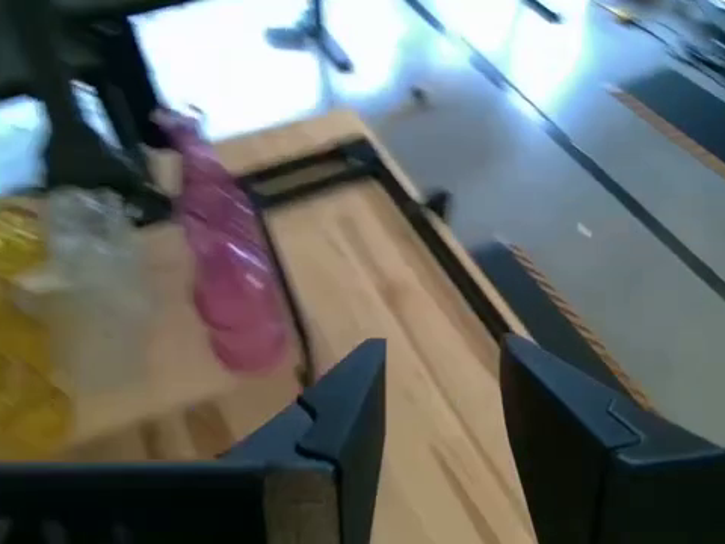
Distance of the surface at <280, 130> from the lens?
82 cm
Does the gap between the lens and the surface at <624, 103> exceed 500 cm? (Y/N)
N
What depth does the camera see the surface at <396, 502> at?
49 cm
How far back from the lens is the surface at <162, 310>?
46 cm
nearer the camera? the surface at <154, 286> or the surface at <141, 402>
The surface at <141, 402>
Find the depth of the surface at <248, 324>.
38 cm
